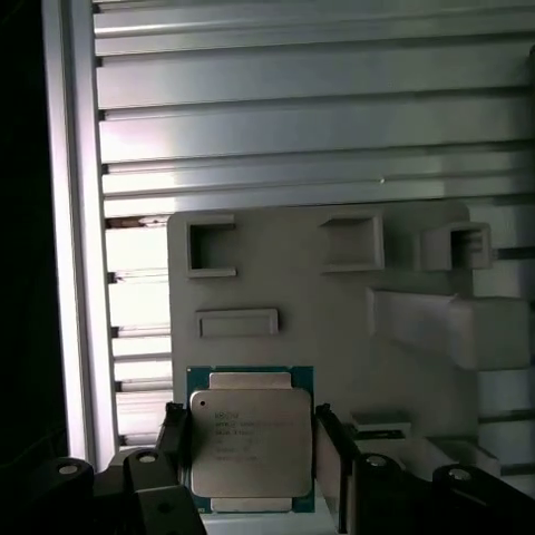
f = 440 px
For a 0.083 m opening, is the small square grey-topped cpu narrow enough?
Yep.
